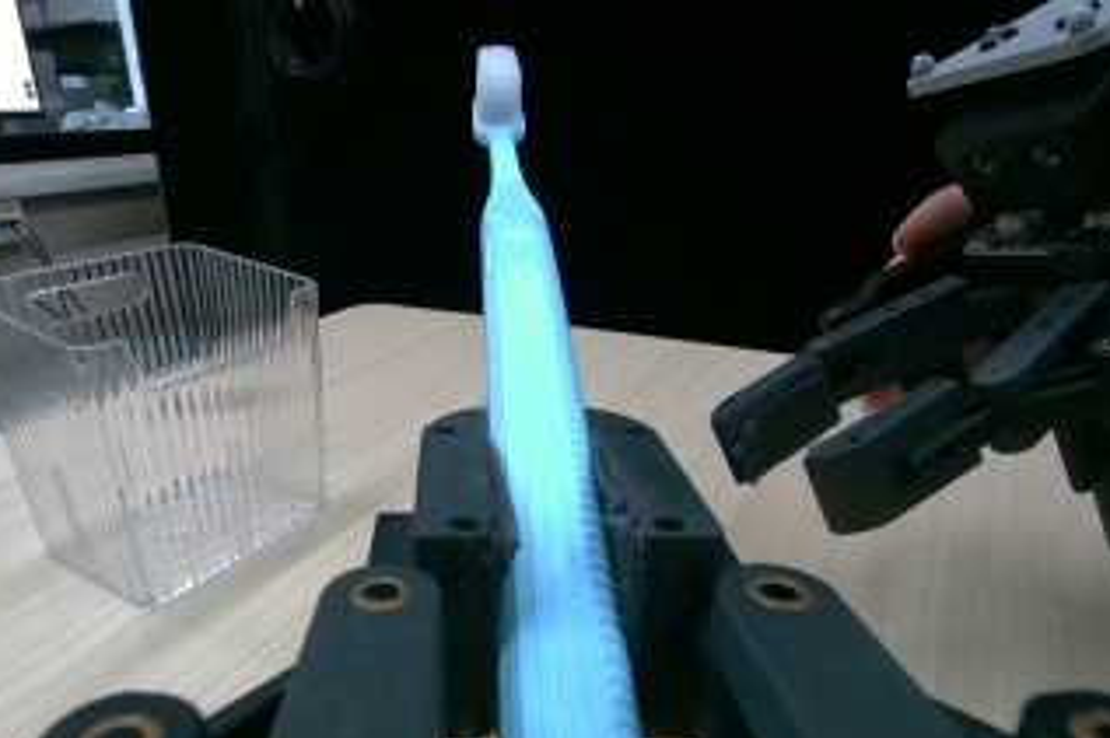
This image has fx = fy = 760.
Question: How wide does the hand have to open to take the container? I need it in cm. Round it. Just the number.
Answer: 12

Question: Work out how far the container @ (159, 313) is from the light-blue ribbed plastic stick @ (569, 704). I need it in cm. Round it. Just the number.
Answer: 34

Question: Could you estimate how far the container is from the camera? I need it in cm. Round it. Just the number.
Answer: 35

